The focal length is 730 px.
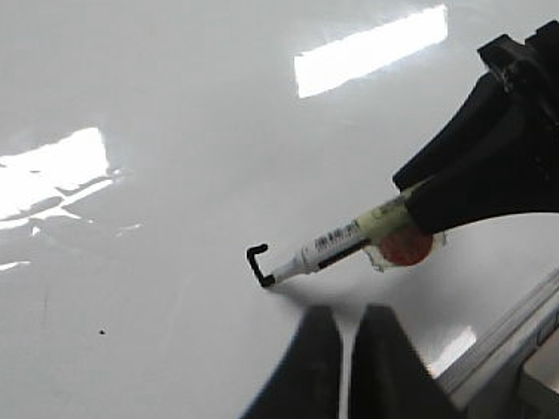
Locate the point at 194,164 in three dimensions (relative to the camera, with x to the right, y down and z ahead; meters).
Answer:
(-0.042, -0.023, 0.370)

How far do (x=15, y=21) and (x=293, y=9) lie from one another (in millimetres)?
184

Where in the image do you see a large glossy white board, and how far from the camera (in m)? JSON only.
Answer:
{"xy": [95, 3], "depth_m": 0.389}

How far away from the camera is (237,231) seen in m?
0.363

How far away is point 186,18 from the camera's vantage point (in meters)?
0.420

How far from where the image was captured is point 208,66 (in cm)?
41.0

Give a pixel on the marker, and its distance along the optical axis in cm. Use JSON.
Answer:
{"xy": [339, 244], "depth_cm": 35.1}

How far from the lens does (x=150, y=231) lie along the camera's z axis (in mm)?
338

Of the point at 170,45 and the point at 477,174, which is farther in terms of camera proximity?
the point at 170,45

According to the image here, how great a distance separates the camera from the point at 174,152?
367mm

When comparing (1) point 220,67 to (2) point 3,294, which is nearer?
(2) point 3,294

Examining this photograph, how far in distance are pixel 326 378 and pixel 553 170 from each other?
0.252m

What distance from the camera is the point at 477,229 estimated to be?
1.502 feet

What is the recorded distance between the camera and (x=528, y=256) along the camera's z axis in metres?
0.468

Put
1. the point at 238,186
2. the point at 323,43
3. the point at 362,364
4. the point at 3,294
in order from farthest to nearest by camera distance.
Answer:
the point at 323,43, the point at 238,186, the point at 3,294, the point at 362,364

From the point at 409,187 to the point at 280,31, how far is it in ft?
0.542

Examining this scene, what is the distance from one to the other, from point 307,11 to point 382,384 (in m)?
0.424

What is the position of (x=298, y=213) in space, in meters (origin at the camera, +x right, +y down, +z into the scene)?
(0.010, 0.002, 0.389)

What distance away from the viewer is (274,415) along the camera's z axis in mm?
82
